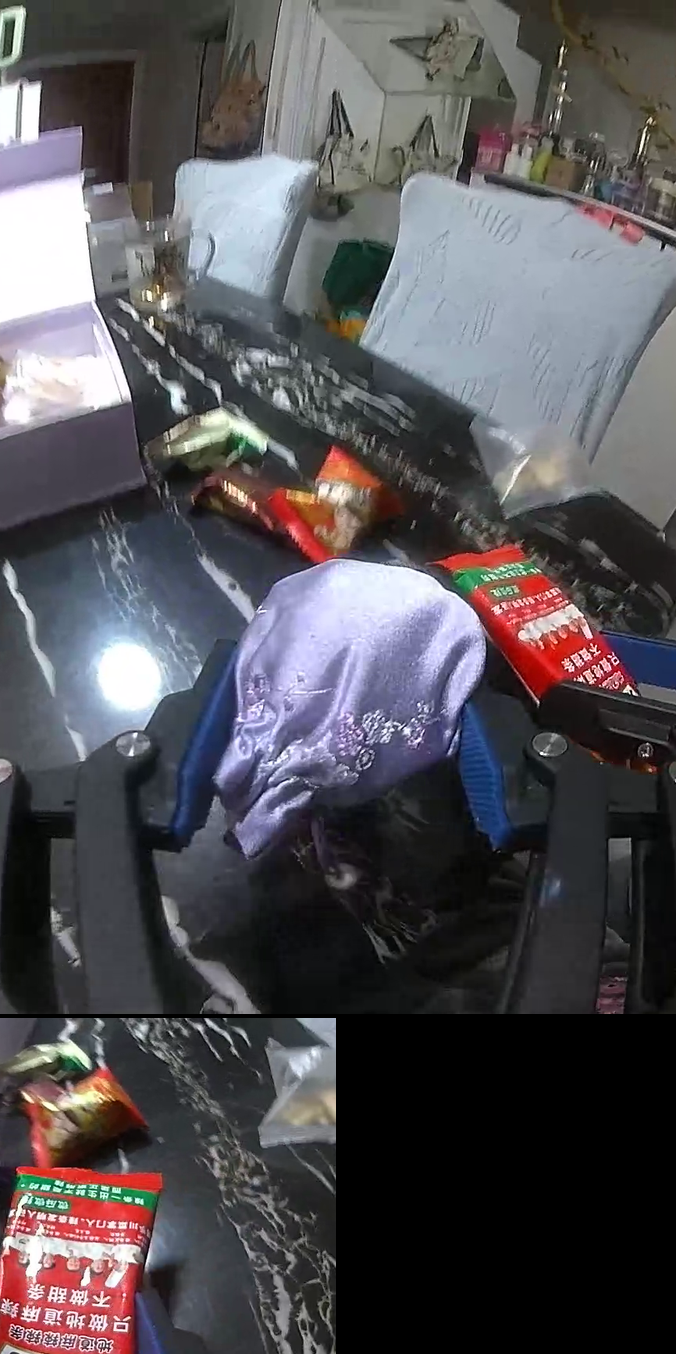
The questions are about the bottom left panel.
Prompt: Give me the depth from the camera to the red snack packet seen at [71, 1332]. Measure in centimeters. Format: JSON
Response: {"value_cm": 10.3}

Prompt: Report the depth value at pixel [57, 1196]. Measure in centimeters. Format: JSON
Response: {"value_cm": 13.5}

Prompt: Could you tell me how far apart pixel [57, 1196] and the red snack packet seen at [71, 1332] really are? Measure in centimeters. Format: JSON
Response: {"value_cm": 5.1}

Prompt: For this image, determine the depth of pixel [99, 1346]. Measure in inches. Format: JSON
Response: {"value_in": 4.0}

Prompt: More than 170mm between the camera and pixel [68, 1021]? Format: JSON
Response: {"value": true}

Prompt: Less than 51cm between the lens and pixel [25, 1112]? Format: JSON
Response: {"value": true}

